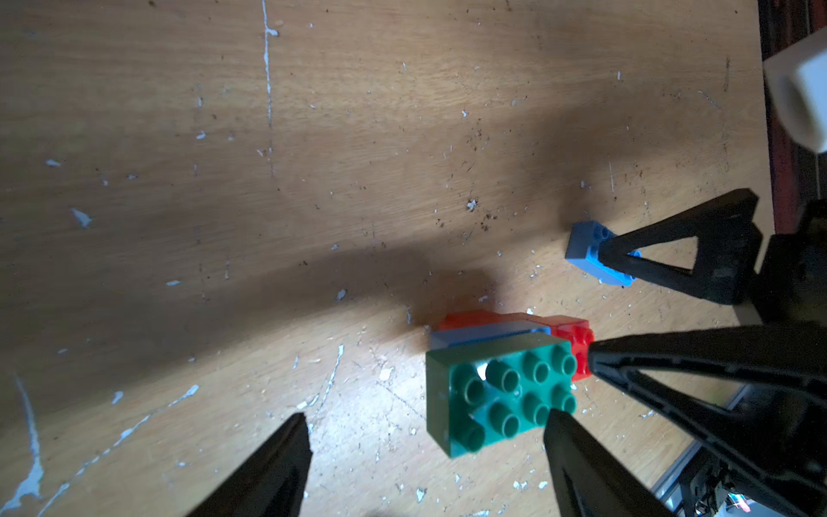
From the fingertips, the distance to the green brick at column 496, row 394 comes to 1.6 in.
